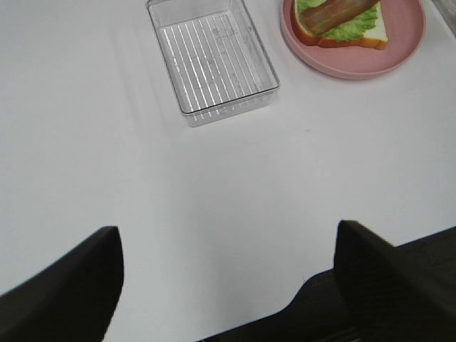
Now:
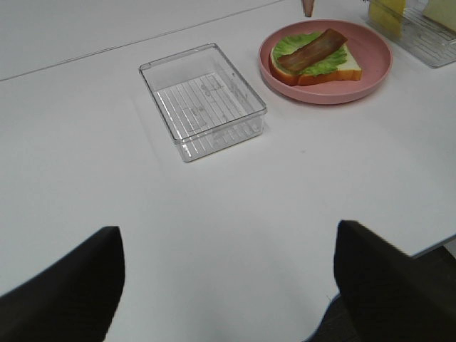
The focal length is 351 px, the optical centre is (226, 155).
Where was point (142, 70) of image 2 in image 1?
[149, 6]
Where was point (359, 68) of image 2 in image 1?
[386, 38]
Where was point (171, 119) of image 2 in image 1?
[178, 69]
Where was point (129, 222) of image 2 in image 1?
[133, 187]
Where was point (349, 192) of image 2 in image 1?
[343, 183]
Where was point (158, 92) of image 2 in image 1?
[165, 29]
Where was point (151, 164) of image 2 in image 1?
[156, 124]
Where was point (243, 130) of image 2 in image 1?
[253, 102]
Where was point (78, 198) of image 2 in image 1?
[83, 153]
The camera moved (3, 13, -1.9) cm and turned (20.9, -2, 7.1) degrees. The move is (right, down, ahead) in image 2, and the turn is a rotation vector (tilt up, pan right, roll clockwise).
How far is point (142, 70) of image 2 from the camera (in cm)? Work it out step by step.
Match in image 1: (149, 6)
Lens distortion: small
With the camera's turn undone = (149, 6) rotated by (-20.9, 2, -7.1) degrees = (158, 151)
Shift in y = 151 - 70 = 81 px
Pixels from centre = 151 - 155 = -4 px
Depth = (focal length * move down - pixels from centre * move ahead) / shift = (351 * 13 - (-4) * (-1.9)) / 81 = (4563 - 7.6) / 81 = 4555.4 / 81 = 56.2 cm
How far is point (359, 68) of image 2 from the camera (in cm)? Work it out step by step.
Match in image 1: (386, 38)
Lens distortion: small
With the camera's turn undone = (386, 38) rotated by (-20.9, 2, -7.1) degrees = (384, 151)
Shift in y = 151 - 68 = 83 px
Pixels from centre = 151 - 155 = -4 px
Depth = (focal length * move down - pixels from centre * move ahead) / shift = (351 * 13 - (-4) * (-1.9)) / 83 = (4563 - 7.6) / 83 = 4555.4 / 83 = 54.9 cm
